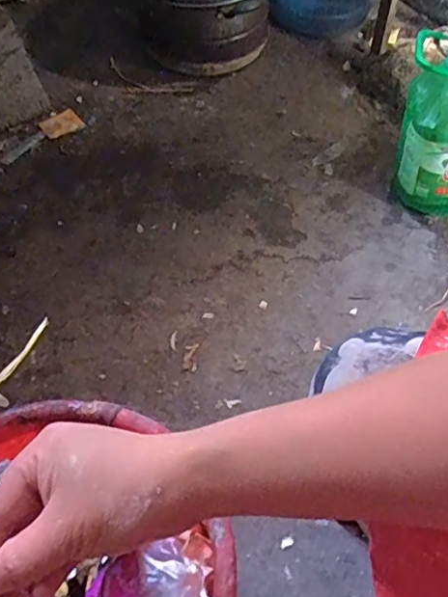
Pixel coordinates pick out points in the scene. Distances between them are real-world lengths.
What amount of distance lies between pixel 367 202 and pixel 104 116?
0.616 metres

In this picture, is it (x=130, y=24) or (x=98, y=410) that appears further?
(x=130, y=24)

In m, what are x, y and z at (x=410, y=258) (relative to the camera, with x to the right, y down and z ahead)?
(0.350, -0.074, 1.011)

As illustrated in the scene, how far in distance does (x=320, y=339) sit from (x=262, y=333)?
9.8 centimetres

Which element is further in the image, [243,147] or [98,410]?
[243,147]

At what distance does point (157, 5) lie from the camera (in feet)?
3.862

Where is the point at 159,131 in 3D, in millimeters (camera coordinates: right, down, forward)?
(-140, -368, 1211)

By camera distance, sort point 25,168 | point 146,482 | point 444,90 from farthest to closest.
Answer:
point 25,168 → point 444,90 → point 146,482

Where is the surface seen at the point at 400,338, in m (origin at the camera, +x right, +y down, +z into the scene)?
(0.120, 0.027, 0.372)

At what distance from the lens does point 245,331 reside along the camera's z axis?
95.1cm

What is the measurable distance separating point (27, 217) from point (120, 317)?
11.87 inches

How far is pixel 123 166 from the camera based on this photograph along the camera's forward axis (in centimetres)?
115.9

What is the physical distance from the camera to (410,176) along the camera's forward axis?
987 millimetres

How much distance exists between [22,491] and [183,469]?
83 millimetres

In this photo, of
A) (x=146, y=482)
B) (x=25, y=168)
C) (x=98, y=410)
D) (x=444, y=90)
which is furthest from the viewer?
(x=25, y=168)

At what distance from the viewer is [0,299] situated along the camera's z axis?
1.024 meters

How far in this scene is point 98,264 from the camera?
1039mm

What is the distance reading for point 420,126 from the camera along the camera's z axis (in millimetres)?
896

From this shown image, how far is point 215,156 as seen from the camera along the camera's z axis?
1.185 m

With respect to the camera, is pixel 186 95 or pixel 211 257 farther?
pixel 186 95

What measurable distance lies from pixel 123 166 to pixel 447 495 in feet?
3.346

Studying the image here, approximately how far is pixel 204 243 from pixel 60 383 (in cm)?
35.0

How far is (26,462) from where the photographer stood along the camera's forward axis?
0.297 metres
